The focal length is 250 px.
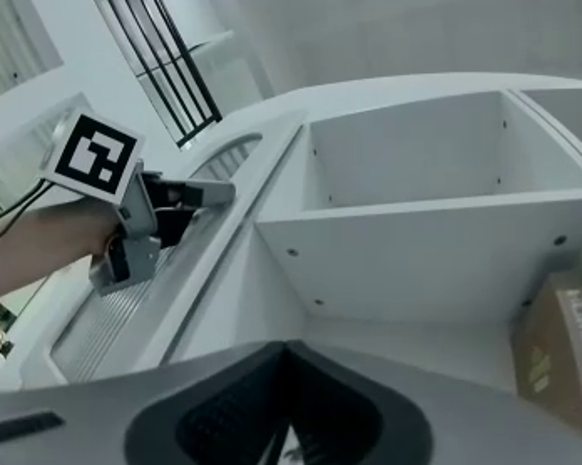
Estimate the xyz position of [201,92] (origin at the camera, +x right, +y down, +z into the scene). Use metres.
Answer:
(-0.924, -1.442, 2.303)

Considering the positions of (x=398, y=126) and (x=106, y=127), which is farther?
(x=398, y=126)

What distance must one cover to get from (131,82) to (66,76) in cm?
46.6

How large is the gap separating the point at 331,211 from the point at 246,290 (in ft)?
0.447

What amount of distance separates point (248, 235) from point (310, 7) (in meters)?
4.681

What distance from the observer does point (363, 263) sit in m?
0.312

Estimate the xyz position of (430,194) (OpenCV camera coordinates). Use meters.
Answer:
(0.330, -0.086, 0.551)

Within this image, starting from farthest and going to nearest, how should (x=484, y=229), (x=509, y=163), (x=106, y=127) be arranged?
(x=509, y=163), (x=484, y=229), (x=106, y=127)

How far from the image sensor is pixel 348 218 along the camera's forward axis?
0.269m

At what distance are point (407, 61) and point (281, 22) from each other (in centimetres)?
221.0

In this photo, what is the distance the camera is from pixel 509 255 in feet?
0.770

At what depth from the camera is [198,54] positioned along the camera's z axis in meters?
2.824

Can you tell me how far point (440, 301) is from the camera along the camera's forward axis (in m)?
0.323

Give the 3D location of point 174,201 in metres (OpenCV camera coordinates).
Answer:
(-0.118, -0.031, 0.240)

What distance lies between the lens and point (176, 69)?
2.046 metres

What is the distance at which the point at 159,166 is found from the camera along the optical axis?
1689 millimetres

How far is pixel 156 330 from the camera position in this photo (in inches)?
7.87

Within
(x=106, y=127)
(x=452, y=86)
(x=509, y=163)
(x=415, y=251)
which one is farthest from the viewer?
(x=452, y=86)

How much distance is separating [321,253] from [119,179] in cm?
23.9

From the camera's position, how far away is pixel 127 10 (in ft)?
4.855

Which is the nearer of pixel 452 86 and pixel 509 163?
pixel 509 163

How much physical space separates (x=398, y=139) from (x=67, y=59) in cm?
187.5

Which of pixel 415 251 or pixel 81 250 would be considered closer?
pixel 81 250
